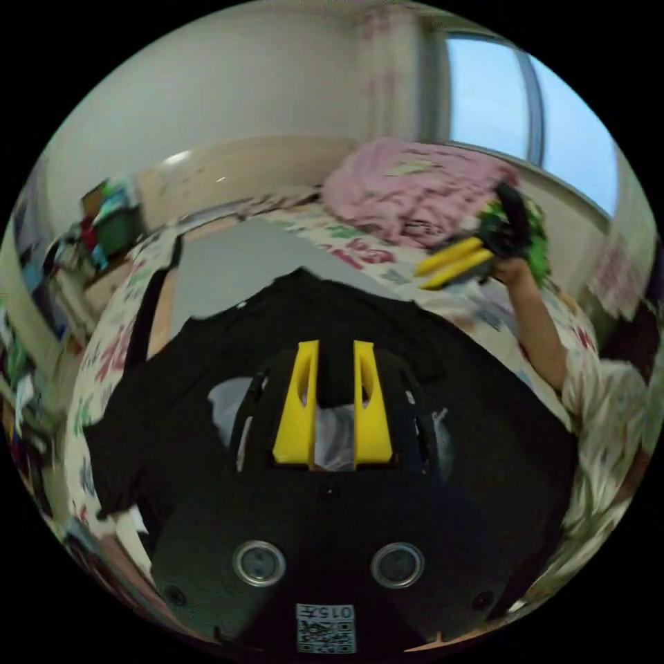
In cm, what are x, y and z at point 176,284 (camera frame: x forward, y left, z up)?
(43.6, 45.5, 15.5)

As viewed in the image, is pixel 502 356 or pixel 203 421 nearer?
pixel 203 421

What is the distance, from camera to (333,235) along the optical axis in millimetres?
637

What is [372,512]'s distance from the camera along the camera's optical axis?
1.56 inches

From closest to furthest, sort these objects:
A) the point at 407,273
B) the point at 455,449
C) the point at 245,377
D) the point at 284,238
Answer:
the point at 455,449
the point at 245,377
the point at 407,273
the point at 284,238

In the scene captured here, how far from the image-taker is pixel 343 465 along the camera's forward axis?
6.87 inches

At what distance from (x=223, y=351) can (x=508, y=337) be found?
53.7 cm

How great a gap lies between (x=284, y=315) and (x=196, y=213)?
1.57m

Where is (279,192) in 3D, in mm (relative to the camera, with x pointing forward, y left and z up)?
(1018, 352, 941)

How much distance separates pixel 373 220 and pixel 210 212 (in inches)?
52.09

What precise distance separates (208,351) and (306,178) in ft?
5.93

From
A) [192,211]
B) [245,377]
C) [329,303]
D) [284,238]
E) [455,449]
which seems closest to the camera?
[455,449]

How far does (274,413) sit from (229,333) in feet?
0.88

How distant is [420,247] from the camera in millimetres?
597

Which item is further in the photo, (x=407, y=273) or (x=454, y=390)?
(x=407, y=273)

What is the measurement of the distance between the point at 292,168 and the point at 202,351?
5.827 ft

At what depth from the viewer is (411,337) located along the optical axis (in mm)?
288

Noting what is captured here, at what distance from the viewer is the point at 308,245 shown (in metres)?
0.56

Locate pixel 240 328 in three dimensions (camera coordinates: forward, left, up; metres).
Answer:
(0.301, 0.156, 0.016)

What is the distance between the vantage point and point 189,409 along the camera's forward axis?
0.20m

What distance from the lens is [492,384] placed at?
22.4 cm

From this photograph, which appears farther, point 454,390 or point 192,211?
point 192,211

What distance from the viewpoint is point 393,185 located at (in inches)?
23.53
